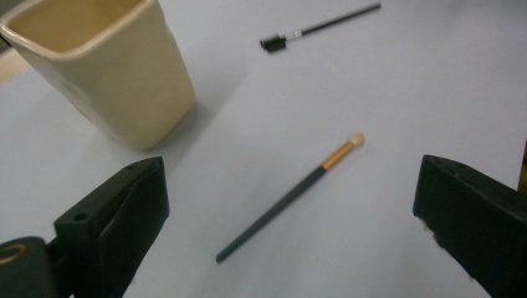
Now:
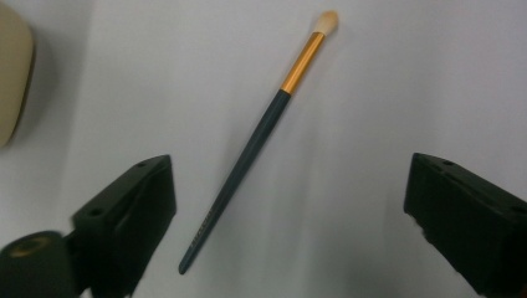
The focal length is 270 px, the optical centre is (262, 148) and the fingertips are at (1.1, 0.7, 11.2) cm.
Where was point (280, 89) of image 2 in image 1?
[320, 165]
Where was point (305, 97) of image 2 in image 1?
[335, 176]
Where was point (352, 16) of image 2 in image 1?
[375, 139]
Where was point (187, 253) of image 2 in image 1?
[225, 249]
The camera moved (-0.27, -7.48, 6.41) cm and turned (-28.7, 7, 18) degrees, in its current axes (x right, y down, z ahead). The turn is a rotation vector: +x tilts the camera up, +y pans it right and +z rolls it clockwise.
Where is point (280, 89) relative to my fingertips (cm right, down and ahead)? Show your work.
Match in image 1: (320, 165)
Lens distortion: small
Corrected for the turn = (320, 165) rotated by (28.7, -7, -18) degrees = (270, 9)
Disparity in y = 9 − 89 = -80 px
Pixels from centre = 9 − 148 = -139 px
Depth = (focal length × move down − pixels from centre × move ahead) / disparity = (270 × (-7.48) − (-139) × 6.41) / (-80) = (-2019.6 − (-890.99)) / (-80) = -1128.61 / (-80) = 14.1 cm
Right of the camera = (x − centre x) × depth / focal length = (280 − 262) × 14.1 / 270 = 0.9 cm
Down from the camera = (y − centre y) × depth / focal length = (89 − 148) × 14.1 / 270 = -3.1 cm
Offset = (right, down, depth) − fingertips = (0.9, -3.1, 14.1) − (1.1, 0.7, 11.2) = (-0.2, -3.8, 2.9) cm
Would the fingertips close on that exact spot? no
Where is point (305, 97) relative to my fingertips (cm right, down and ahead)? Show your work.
Match in image 1: (335, 176)
Lens distortion: small
Corrected for the turn = (335, 176) rotated by (28.7, -7, -18) degrees = (289, 16)
Disparity in y = 16 − 97 = -81 px
Pixels from centre = 16 − 148 = -132 px
Depth = (focal length × move down − pixels from centre × move ahead) / disparity = (270 × (-7.48) − (-132) × 6.41) / (-81) = (-2019.6 − (-846.12)) / (-81) = -1173.48 / (-81) = 14.5 cm
Right of the camera = (x − centre x) × depth / focal length = (305 − 262) × 14.5 / 270 = 2.3 cm
Down from the camera = (y − centre y) × depth / focal length = (97 − 148) × 14.5 / 270 = -2.7 cm
Offset = (right, down, depth) − fingertips = (2.3, -2.7, 14.5) − (1.1, 0.7, 11.2) = (1.2, -3.4, 3.3) cm
Would the fingertips close on that exact spot? no
